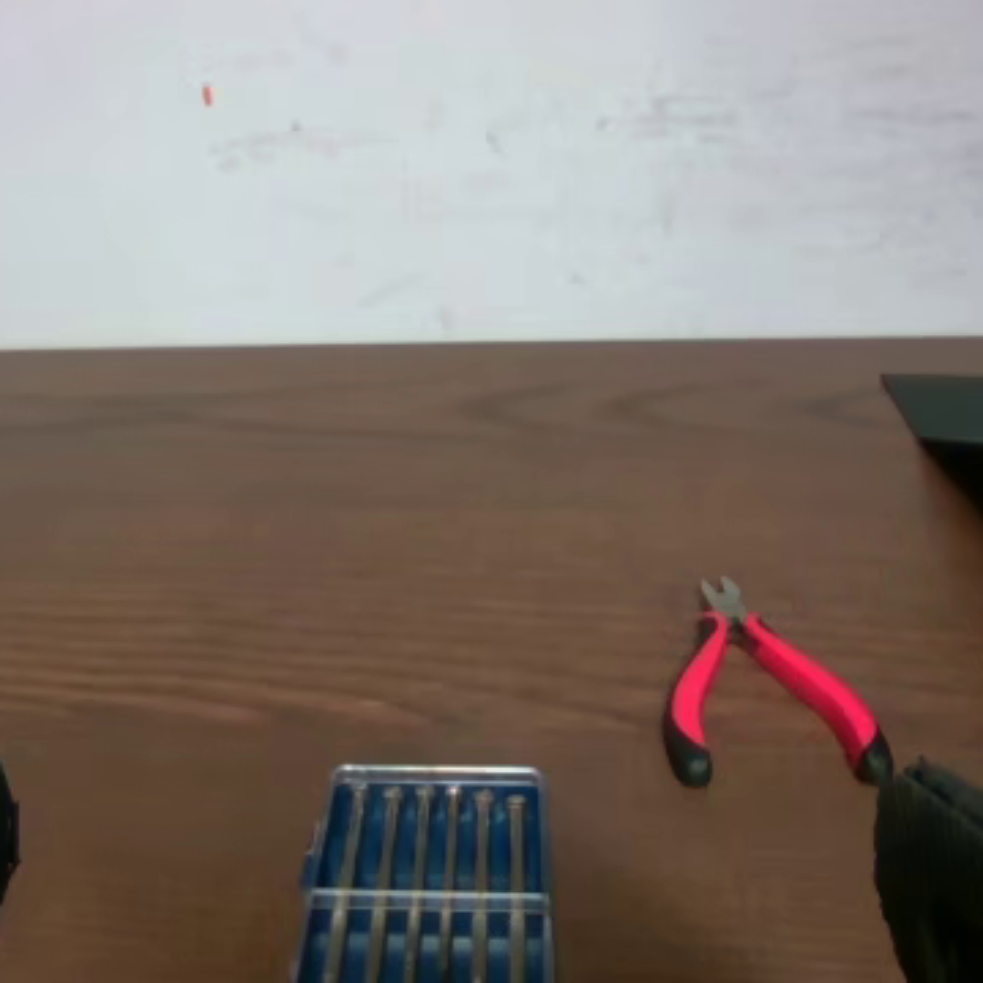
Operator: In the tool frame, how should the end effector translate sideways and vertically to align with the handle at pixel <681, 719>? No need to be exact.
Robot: 80 millimetres right and 132 millimetres down.
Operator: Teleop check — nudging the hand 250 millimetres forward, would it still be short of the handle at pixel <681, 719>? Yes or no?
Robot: No.
